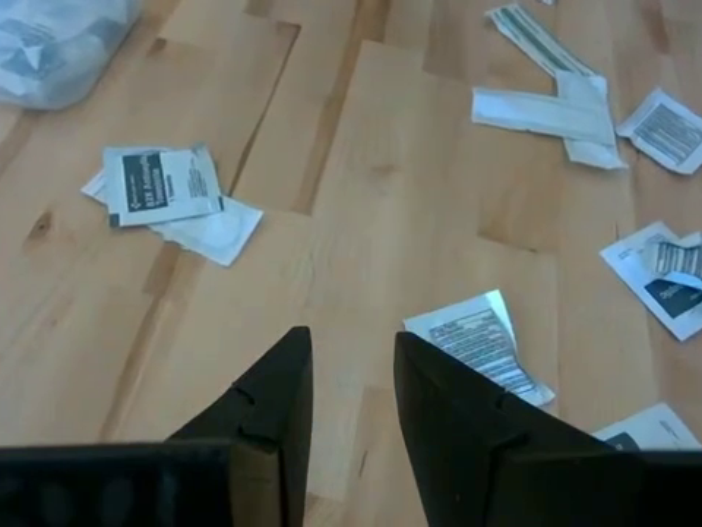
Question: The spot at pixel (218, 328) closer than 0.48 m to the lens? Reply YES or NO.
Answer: YES

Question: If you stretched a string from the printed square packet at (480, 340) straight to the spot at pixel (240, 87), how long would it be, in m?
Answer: Just about 0.203 m.

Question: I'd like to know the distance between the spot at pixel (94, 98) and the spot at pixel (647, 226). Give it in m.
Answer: The distance is about 0.326 m.

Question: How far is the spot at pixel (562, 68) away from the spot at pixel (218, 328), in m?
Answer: Best guess: 0.293 m.

